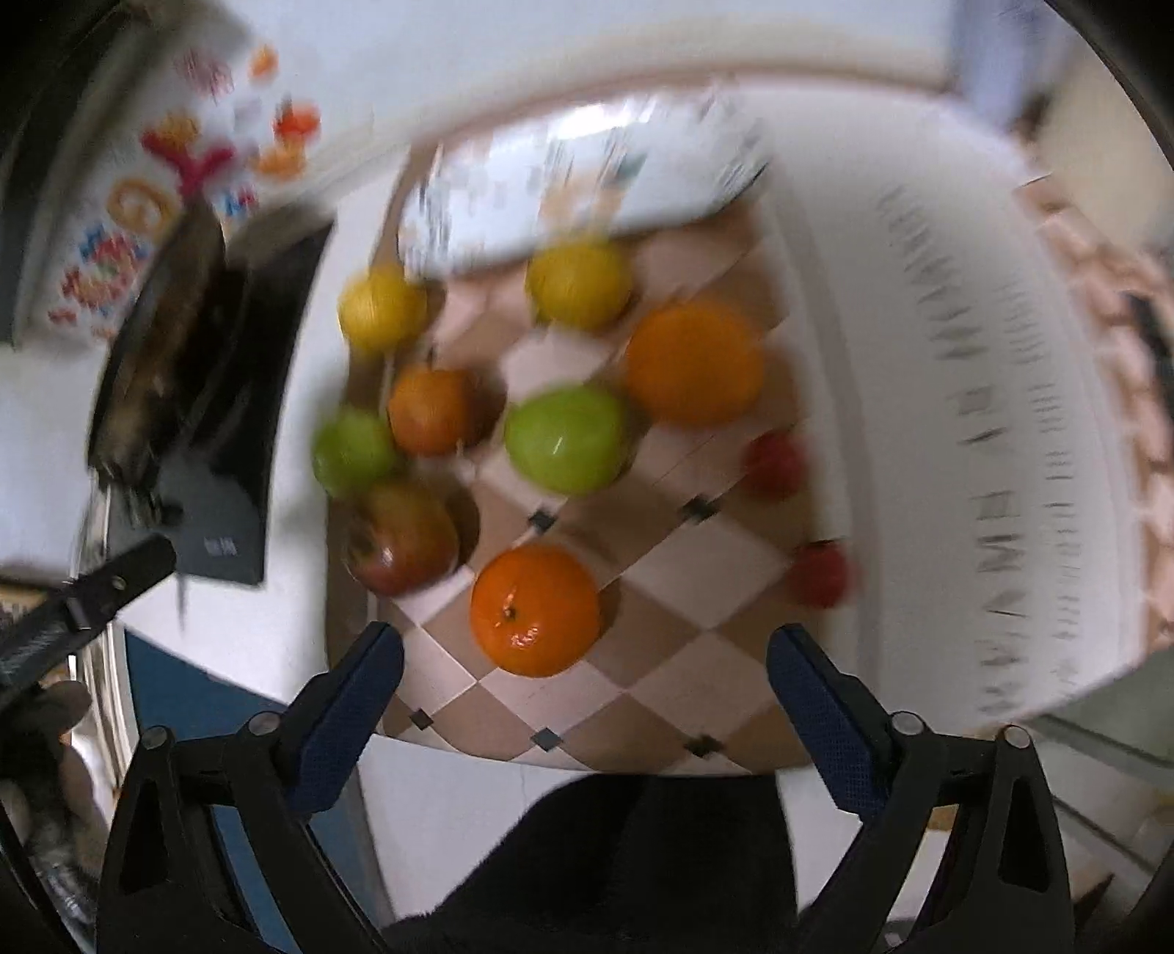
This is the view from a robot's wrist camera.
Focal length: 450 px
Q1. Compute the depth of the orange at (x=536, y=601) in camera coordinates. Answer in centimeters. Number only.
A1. 18.4

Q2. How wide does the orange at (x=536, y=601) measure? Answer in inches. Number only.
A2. 2.2

